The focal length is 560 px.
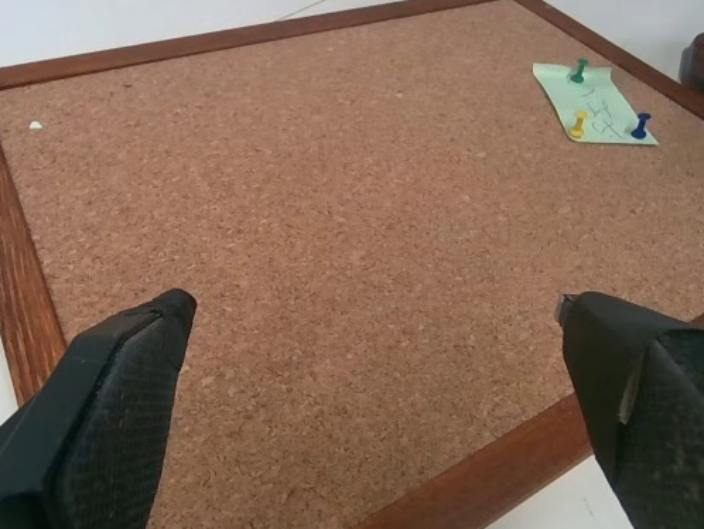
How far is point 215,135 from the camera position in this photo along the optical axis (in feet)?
0.870

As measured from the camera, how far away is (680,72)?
39.5 centimetres

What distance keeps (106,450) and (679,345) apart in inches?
2.87

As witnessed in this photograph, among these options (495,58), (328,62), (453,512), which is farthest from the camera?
(495,58)

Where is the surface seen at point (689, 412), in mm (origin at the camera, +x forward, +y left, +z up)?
(68, -40, -18)

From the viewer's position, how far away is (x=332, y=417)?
0.578 feet

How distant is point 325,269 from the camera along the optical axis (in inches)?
8.55

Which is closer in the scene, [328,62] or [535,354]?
[535,354]

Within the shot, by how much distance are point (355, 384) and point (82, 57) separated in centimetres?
23.9

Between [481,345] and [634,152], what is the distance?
0.168 meters

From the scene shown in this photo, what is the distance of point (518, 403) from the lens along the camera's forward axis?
0.189m

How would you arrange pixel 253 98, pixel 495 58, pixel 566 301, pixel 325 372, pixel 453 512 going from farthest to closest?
pixel 495 58, pixel 253 98, pixel 325 372, pixel 453 512, pixel 566 301

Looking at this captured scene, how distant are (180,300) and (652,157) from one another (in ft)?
0.925

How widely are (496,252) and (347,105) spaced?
11.8 cm

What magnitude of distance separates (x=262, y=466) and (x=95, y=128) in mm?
183

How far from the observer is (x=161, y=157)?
24.9cm

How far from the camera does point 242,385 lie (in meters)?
0.179

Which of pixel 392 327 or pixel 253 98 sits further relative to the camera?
pixel 253 98

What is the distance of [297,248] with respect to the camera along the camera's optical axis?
0.731ft

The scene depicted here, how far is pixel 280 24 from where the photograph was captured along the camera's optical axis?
34.4 cm

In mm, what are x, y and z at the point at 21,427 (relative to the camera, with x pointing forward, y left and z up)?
(60, 37, -18)

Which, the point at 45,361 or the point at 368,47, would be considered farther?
the point at 368,47

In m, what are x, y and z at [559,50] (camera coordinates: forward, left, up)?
(0.372, -0.137, 0.142)
